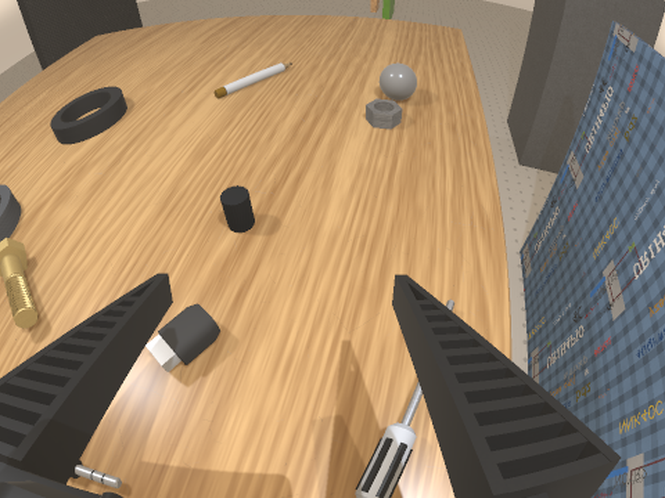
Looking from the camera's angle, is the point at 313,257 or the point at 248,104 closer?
the point at 313,257

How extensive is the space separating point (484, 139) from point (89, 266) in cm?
38.1

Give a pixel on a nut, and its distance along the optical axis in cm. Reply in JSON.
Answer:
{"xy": [383, 118], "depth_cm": 34.9}

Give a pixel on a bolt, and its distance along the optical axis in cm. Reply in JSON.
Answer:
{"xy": [15, 280], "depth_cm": 21.0}

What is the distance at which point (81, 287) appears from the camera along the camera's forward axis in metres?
0.236

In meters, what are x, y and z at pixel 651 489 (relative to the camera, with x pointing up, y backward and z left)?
(-0.291, -0.273, -0.401)

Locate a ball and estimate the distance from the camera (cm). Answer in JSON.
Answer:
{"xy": [398, 82], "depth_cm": 36.8}

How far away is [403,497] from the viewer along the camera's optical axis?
0.155 metres

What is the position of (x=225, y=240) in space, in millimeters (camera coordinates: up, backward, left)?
(7, -265, 78)

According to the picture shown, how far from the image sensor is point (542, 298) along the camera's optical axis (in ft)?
2.661

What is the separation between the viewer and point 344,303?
0.230m

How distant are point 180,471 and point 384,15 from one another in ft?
9.521

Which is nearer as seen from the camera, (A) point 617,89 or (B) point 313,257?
(B) point 313,257

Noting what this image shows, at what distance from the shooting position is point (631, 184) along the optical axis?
1.585 feet

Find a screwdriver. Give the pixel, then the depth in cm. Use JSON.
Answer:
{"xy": [391, 453], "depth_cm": 15.7}

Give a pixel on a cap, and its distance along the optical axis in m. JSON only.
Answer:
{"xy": [237, 209], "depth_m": 0.252}

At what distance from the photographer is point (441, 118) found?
37.5cm

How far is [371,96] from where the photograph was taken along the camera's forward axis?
15.97 inches

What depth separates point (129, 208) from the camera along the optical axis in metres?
0.290

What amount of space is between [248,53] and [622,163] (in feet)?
2.157

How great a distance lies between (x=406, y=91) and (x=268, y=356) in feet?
1.016

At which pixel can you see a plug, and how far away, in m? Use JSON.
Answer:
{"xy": [184, 338], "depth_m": 0.191}
